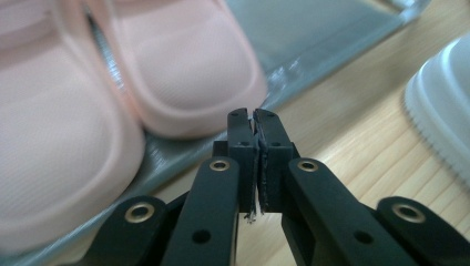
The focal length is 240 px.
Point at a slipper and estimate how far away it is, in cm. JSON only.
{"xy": [191, 72], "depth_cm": 14.4}
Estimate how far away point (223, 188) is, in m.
0.062
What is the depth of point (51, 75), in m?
0.140
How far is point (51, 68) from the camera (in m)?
0.143
